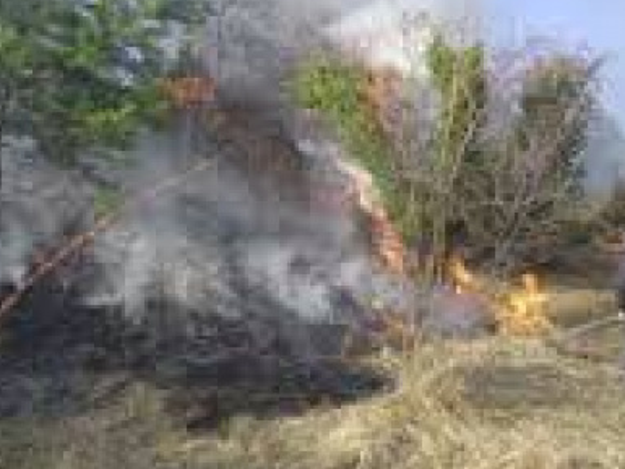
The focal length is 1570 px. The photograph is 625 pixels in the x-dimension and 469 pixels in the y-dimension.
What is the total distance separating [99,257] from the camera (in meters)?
13.9

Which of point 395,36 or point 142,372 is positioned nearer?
point 142,372

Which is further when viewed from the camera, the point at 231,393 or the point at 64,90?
the point at 64,90

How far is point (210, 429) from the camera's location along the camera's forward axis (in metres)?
9.89

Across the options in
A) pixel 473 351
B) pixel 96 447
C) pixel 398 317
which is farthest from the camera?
pixel 398 317

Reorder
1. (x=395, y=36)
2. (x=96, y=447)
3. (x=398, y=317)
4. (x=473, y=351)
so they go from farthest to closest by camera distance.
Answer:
1. (x=395, y=36)
2. (x=398, y=317)
3. (x=473, y=351)
4. (x=96, y=447)

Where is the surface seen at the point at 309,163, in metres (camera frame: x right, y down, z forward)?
(-0.03, -0.79, 17.48)

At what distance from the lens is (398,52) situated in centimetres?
1650

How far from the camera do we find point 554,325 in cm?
1498

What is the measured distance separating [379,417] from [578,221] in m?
8.36

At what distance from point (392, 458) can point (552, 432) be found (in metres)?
0.91

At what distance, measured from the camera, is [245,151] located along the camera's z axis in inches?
687

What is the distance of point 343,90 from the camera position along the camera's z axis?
15387 millimetres

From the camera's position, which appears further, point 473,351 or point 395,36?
point 395,36

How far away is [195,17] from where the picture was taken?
15.0 metres

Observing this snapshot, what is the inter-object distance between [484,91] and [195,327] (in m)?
3.35

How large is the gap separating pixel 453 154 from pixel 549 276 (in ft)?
18.0

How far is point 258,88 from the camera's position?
59.5 ft

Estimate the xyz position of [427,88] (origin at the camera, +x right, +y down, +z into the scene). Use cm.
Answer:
(105, -133, 1430)

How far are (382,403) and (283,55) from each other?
9955mm

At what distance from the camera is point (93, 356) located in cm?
1138

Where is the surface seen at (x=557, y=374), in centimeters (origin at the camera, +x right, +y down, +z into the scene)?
(173, 98, 1101)

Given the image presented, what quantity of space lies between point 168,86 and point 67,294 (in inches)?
108
